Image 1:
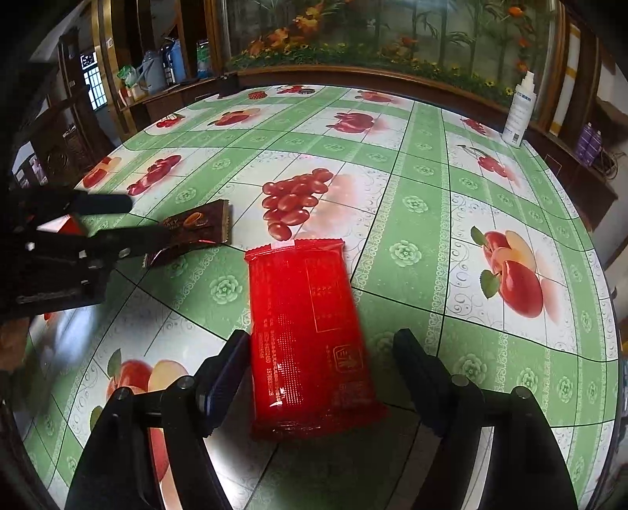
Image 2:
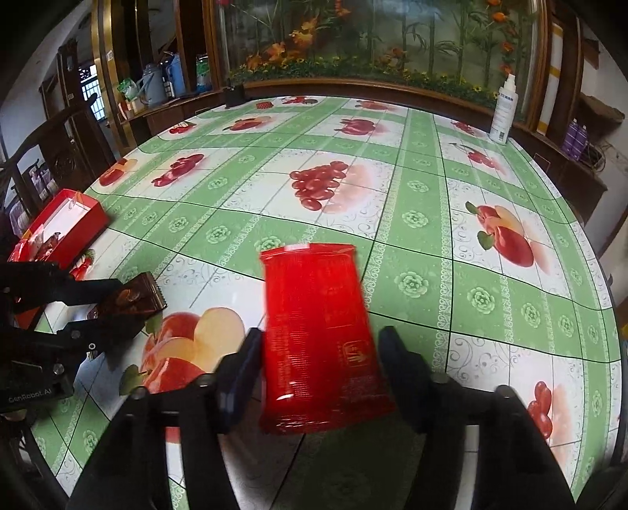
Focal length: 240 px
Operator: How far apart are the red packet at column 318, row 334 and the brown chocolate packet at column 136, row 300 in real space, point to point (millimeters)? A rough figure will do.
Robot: 125
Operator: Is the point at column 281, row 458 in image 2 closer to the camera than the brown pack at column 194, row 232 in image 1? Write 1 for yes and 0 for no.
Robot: 1
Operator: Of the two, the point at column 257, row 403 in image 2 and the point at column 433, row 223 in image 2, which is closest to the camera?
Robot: point at column 257, row 403 in image 2
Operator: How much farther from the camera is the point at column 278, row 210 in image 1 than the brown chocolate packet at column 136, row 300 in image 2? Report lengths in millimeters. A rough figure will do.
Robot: 54
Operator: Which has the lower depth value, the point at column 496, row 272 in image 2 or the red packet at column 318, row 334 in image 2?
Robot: red packet at column 318, row 334 in image 2
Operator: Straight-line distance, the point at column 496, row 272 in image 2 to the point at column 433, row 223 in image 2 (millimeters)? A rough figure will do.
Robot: 67
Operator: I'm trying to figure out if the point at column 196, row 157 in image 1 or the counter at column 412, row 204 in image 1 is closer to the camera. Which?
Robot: counter at column 412, row 204 in image 1
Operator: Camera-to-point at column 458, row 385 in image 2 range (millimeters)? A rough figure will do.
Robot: 69
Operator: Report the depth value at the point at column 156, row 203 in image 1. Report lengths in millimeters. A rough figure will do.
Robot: 198
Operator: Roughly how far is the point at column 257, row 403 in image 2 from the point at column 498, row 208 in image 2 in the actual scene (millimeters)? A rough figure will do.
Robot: 280
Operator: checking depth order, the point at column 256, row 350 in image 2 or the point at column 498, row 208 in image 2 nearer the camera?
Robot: point at column 256, row 350 in image 2
